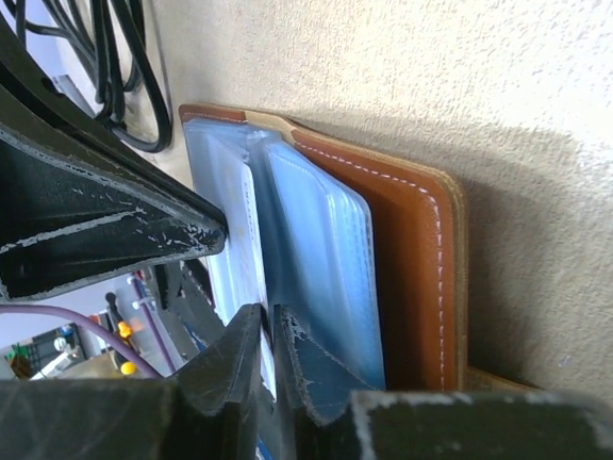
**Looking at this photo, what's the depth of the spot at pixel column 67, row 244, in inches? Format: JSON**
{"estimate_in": 6.4}

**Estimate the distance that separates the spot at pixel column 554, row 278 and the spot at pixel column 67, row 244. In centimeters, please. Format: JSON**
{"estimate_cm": 15.4}

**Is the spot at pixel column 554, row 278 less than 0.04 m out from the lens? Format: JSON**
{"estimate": false}

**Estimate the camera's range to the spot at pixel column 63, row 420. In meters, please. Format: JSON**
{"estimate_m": 0.031}

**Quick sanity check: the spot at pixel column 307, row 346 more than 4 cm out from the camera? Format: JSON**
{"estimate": true}

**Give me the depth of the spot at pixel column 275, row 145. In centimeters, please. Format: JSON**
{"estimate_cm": 13.2}

